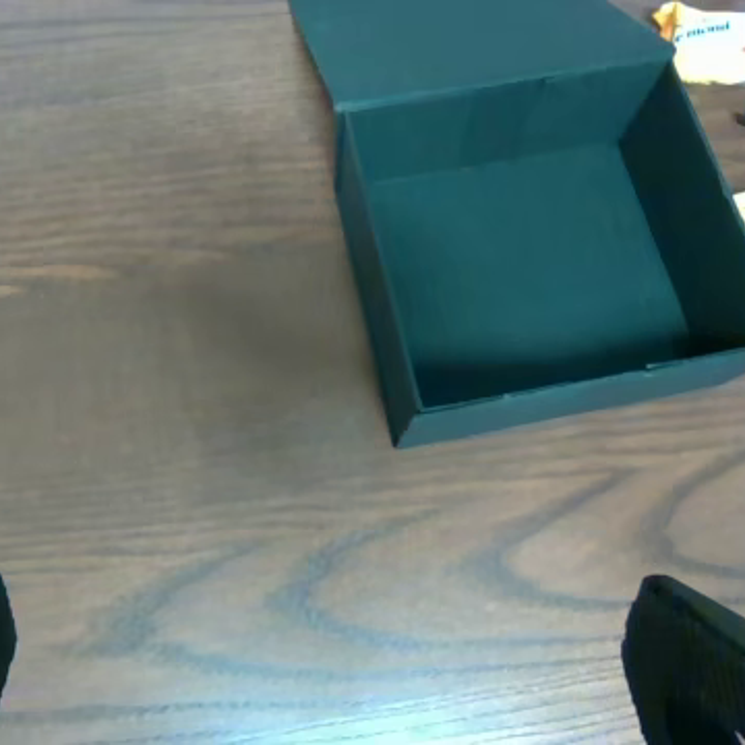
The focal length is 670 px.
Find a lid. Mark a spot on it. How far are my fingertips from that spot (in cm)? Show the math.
Where the fingertips would meet: pixel (307, 611), depth: about 9.5 cm
Lid: pixel (398, 50), depth: about 41.1 cm
Forward = object depth - fingertip depth = 41.1 - 9.5 = 31.6 cm
Right of the fingertips: about 5.3 cm
Down from the fingertips: about -23.2 cm
Straight-line distance = sqrt(forward^2 + right^2 + down^2) = sqrt(31.6^2 + 5.3^2 + (-23.2)^2) = 39.6 cm
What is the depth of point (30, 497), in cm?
38.9
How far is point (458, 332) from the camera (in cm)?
41.6
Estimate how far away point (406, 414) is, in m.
0.343
